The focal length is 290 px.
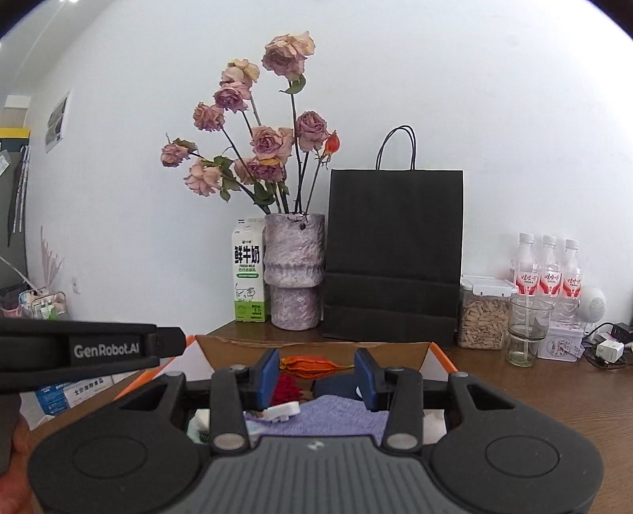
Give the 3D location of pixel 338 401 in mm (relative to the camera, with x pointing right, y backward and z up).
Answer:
(21, -273, -113)

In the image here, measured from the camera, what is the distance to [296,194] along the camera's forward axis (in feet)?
1.897

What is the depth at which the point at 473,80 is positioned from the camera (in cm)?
47.1

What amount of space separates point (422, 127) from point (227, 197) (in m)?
0.439

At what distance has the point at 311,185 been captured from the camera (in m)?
0.607

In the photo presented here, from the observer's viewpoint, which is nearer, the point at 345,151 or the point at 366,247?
the point at 366,247

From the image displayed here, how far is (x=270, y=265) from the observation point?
595 millimetres

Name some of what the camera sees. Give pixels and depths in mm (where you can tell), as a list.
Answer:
- purple knitted cloth [336,415]: 234 mm
- pod [313,364]: 373 mm
- matte black paper bag [396,253]: 516 mm
- brown wood-grain table [534,395]: 319 mm
- glass [528,330]
- milk carton [248,277]: 643 mm

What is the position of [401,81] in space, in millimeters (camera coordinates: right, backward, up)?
(190, -528, 462)

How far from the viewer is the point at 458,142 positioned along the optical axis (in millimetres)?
521

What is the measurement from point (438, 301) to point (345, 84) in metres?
0.527

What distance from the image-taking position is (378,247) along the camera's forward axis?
1.728 ft

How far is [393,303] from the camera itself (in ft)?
1.742

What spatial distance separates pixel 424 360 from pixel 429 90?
563mm

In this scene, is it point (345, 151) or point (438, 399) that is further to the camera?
point (345, 151)

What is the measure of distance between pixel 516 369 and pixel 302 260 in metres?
0.448

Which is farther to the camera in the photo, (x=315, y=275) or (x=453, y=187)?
(x=315, y=275)

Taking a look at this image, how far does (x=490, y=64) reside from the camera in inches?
17.46
